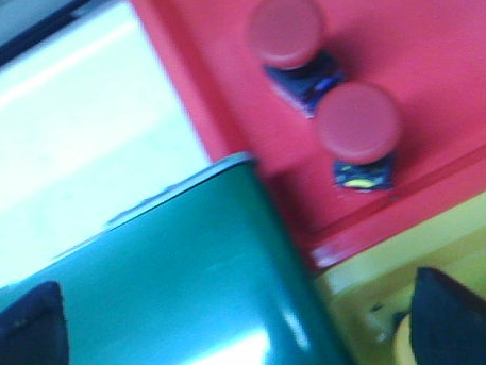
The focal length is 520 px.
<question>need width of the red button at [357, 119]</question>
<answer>About 35 millimeters.</answer>
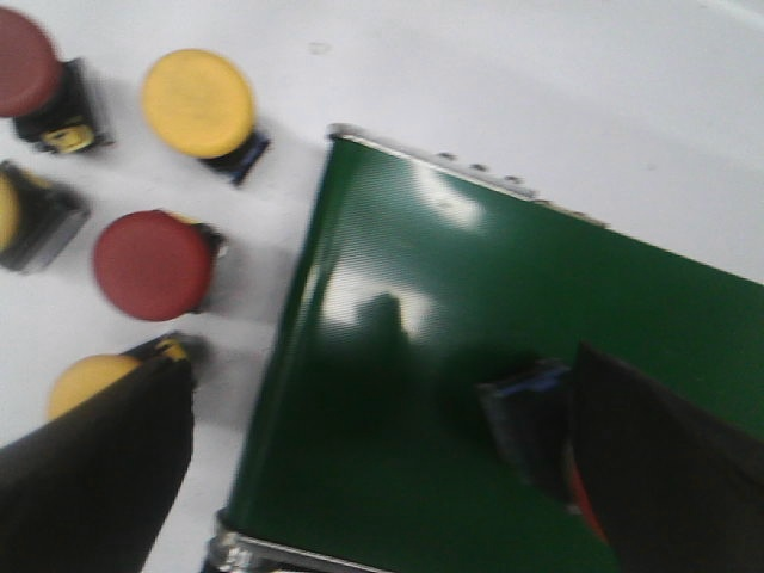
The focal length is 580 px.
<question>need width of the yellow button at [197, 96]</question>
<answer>About 36 millimeters.</answer>
